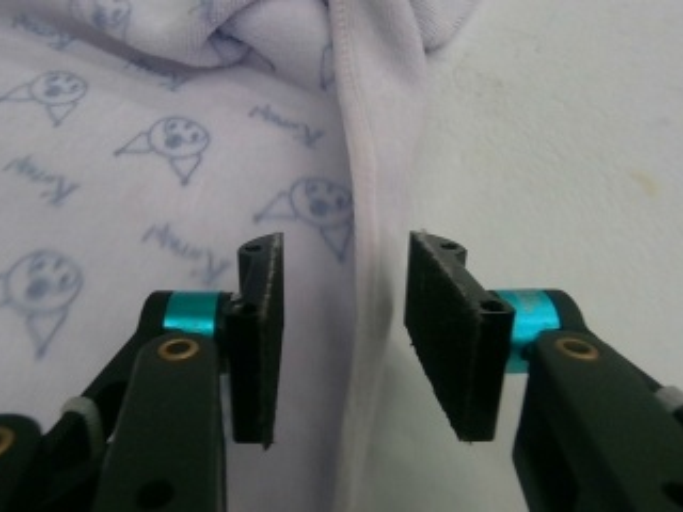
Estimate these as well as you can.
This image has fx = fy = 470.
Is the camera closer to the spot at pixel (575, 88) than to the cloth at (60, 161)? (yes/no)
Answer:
no
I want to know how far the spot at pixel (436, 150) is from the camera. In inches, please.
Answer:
I'd say 6.2 inches.
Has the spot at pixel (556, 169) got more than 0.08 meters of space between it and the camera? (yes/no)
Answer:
yes
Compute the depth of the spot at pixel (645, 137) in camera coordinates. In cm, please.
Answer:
Roughly 16.8 centimeters from the viewpoint.
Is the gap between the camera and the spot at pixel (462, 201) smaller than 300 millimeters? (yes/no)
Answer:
yes
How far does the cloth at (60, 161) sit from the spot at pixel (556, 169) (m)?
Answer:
roughly 0.160 meters
